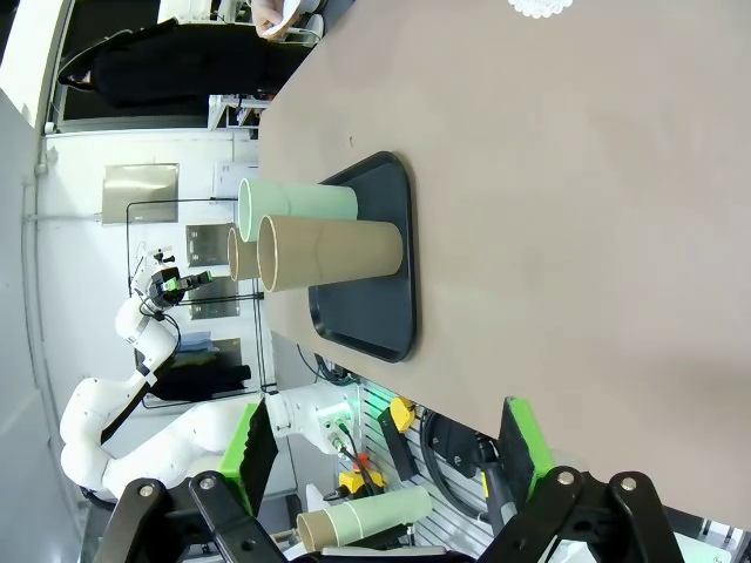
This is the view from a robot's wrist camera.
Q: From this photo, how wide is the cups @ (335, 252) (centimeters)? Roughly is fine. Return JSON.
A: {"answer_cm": 7}
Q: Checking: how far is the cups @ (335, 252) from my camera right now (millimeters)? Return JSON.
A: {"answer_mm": 454}
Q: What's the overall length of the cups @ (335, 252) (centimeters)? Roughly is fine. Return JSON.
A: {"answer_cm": 17}
